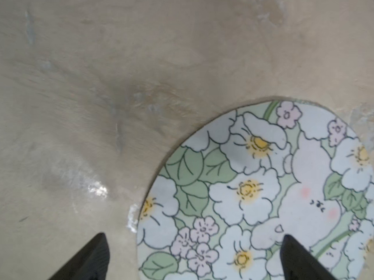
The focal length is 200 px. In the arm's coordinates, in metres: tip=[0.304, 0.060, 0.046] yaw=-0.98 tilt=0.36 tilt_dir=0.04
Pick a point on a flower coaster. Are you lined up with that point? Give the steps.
Flower coaster: pixel (256, 194)
Where the gripper would land: (194, 214)
Error right in the picture ~ 0.041 m
Error up in the picture ~ 0.009 m
Picture right, in the arm's axes = (cos(yaw), sin(yaw)) = (cos(-0.98), sin(-0.98)) = (0.557, -0.830)
Picture up, in the arm's axes = (-sin(yaw), cos(yaw)) = (0.830, 0.557)
Move = error right * picture right + error up * picture up = 0.041 * (0.557, -0.830) + 0.009 * (0.830, 0.557) = (0.030, -0.029) m
Goal = tip + move = (0.304, 0.060) + (0.030, -0.029) = (0.334, 0.031) m
Length of the move = sqrt(0.030**2 + (-0.029)**2) = 0.042 m
Lined up (within 0.02 m)? 0.042 >= 0.02, so no
